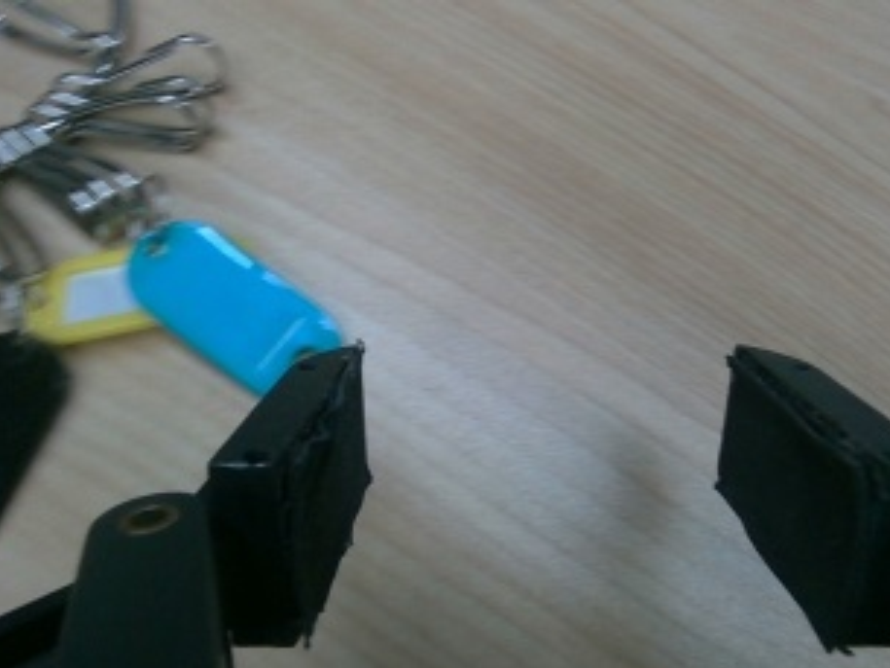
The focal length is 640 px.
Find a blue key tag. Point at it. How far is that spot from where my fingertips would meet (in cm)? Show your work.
Where the fingertips would meet: pixel (542, 386), depth ≈ 11.2 cm
Blue key tag: pixel (220, 298), depth ≈ 13.1 cm
Ahead = object depth − fingertip depth = 13.1 − 11.2 = 1.9 cm
Right of the fingertips ≈ -6.5 cm
Down from the fingertips ≈ -1.7 cm
Total distance = √(ahead² + right² + down²) = √(1.9² + (-6.5)² + (-1.7)²) = 7.0 cm
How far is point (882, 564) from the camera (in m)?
0.068
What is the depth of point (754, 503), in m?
0.090
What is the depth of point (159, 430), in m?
0.127
